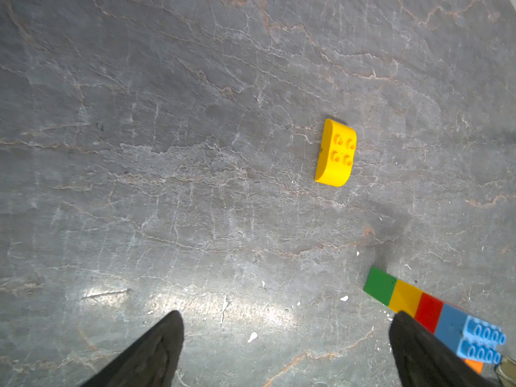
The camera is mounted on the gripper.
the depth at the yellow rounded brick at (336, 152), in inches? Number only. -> 8.5
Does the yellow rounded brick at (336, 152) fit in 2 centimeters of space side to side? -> No.
